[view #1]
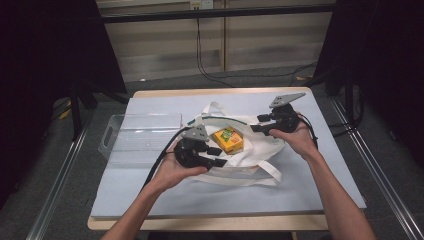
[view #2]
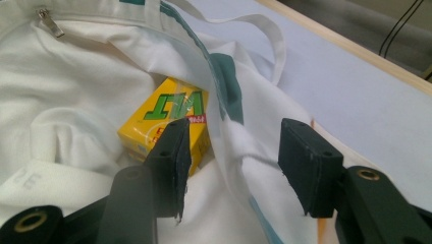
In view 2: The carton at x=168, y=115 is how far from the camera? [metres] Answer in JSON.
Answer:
{"result_m": 0.196}
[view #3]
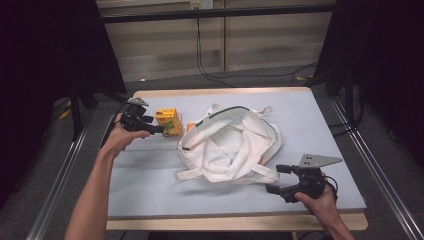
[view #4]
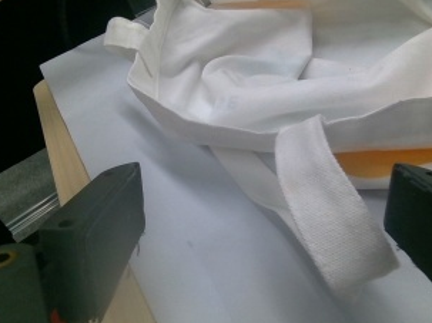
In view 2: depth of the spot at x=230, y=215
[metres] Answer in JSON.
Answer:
{"result_m": 0.168}
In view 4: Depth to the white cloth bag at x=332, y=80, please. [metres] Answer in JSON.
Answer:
{"result_m": 0.200}
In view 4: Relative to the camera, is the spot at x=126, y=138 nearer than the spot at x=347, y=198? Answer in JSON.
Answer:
{"result": false}
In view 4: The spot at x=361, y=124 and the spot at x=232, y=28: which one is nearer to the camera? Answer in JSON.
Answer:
{"result": "spot at x=361, y=124"}
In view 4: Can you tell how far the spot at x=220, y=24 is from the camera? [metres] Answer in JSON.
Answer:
{"result_m": 0.280}
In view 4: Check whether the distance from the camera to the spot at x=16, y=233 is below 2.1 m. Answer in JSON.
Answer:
{"result": true}
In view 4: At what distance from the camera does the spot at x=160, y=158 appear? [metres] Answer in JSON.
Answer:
{"result_m": 0.258}
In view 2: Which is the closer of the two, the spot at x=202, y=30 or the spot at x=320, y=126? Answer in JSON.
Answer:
{"result": "spot at x=320, y=126"}
